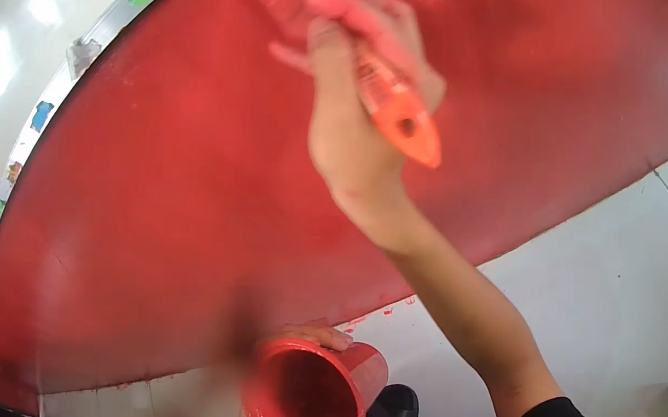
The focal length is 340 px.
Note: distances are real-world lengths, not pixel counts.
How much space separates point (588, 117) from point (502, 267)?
419 mm

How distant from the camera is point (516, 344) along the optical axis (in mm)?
247

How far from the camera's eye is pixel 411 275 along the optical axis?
0.240 meters

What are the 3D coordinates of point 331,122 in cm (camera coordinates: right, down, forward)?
(-0.2, -4.4, 16.8)

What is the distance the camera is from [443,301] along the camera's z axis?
24.5cm

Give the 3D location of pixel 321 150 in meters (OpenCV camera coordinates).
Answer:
(-0.007, -0.031, 0.179)

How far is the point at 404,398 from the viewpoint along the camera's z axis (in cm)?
61.3

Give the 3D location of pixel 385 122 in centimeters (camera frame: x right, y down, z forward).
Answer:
(2.5, -4.3, 16.2)

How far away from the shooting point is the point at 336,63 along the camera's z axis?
15.6 centimetres

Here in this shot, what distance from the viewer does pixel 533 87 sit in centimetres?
30.3

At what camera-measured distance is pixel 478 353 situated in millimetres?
272

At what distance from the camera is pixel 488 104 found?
0.308 m

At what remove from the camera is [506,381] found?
25.3cm

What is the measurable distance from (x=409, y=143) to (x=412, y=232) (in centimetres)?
7.5
